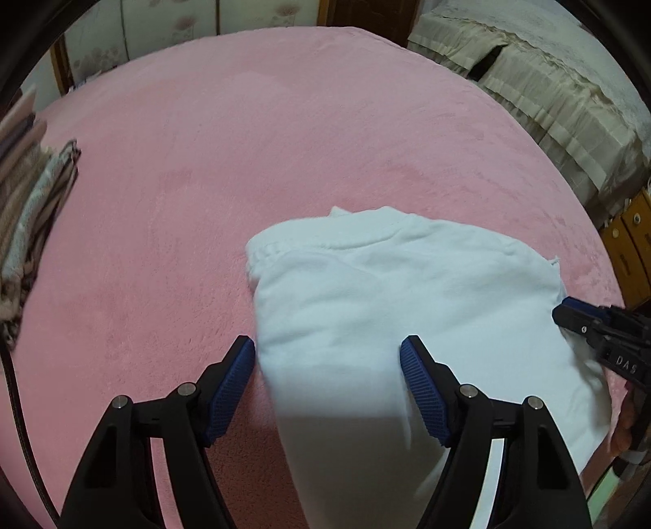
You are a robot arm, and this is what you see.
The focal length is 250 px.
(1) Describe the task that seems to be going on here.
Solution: Someone seems to be folding a white garment on a pink surface using hand-held grippers.
(2) how far away is the white shirt located at (387, 309) from the camera in this shot
[cm] Round it.
Solution: 13 centimetres.
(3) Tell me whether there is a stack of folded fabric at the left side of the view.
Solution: Yes, there is.
(4) what's the real distance the point at (426, 335) to the point at (422, 72)
[cm] Round it.
Solution: 60 centimetres.
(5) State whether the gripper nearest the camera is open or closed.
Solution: Open.
